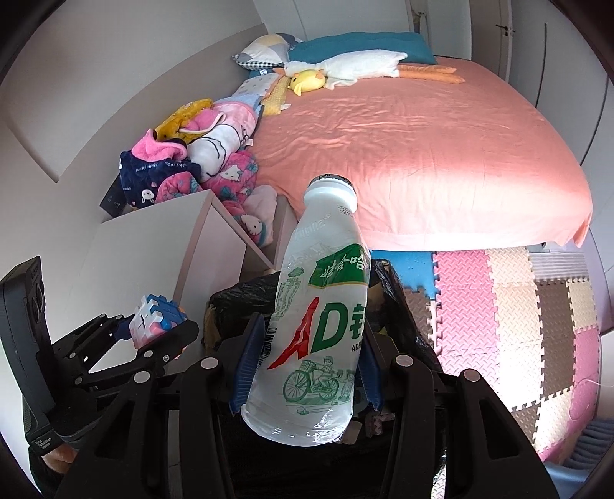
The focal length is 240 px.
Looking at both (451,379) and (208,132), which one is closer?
(451,379)

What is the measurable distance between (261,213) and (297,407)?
0.639 meters

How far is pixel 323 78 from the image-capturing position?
3.454 ft

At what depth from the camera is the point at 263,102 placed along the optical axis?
105.1 centimetres

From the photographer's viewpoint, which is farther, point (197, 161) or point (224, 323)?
point (197, 161)

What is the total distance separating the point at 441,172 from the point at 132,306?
886 millimetres

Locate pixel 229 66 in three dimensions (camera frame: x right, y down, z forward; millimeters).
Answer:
(-471, -1180, 1026)

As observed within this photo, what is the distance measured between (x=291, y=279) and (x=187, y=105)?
38.71 inches

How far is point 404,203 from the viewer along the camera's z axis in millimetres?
752

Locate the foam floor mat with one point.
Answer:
(517, 326)

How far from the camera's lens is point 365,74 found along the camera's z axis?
40.41 inches

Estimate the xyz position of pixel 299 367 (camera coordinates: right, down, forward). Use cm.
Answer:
(-0.3, 4.6, 9.2)

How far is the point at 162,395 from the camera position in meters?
0.060

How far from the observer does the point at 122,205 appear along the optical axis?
1.884 ft

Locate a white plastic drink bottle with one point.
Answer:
(318, 334)

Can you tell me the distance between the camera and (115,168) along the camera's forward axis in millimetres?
520

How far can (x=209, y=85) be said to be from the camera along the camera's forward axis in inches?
35.23

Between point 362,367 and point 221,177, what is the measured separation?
724 millimetres

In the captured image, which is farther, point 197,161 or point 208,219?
point 197,161

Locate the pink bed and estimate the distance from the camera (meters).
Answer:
[441,153], 0.665 meters
